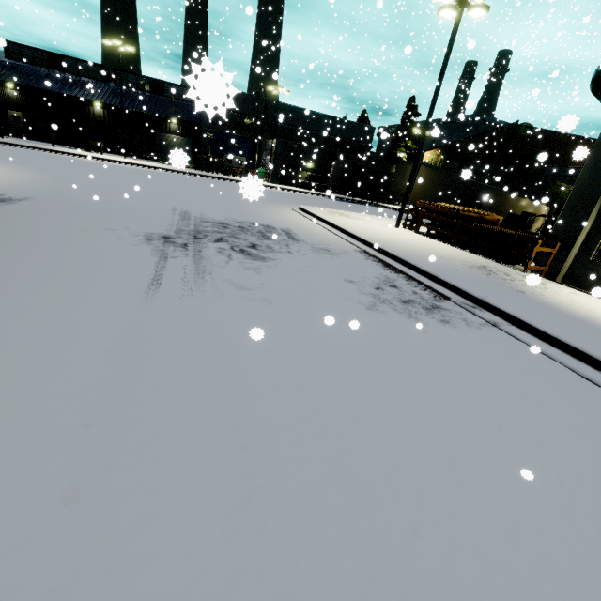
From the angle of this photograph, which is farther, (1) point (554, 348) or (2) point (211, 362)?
(1) point (554, 348)

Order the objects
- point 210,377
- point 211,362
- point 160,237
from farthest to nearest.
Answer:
point 160,237 → point 211,362 → point 210,377

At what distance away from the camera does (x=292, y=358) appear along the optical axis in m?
3.83

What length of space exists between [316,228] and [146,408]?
1177 cm

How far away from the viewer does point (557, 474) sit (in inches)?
111

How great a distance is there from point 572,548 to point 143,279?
6.05m

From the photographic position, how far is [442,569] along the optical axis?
6.38 ft

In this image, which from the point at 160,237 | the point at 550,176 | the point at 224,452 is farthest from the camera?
the point at 550,176

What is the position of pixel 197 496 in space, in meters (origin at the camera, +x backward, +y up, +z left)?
(-2.08, -1.36, 0.71)

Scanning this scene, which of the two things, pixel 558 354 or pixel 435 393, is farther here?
pixel 558 354

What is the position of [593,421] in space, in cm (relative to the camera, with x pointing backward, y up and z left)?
(-372, -149, -363)

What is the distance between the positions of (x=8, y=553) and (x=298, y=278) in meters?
5.65

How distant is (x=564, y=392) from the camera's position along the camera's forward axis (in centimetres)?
420

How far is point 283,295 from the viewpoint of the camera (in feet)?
18.6

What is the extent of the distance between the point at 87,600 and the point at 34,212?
9.62m

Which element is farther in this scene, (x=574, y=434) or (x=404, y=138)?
(x=404, y=138)

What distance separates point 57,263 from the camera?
5277 millimetres

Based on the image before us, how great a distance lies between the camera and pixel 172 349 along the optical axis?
357 cm

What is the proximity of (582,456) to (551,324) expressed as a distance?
3.80 m

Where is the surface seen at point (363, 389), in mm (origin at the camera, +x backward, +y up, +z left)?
(-3492, -1031, -737)

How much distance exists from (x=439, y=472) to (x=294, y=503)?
134 cm

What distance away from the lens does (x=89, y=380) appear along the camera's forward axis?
114 inches

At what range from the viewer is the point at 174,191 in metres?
16.9
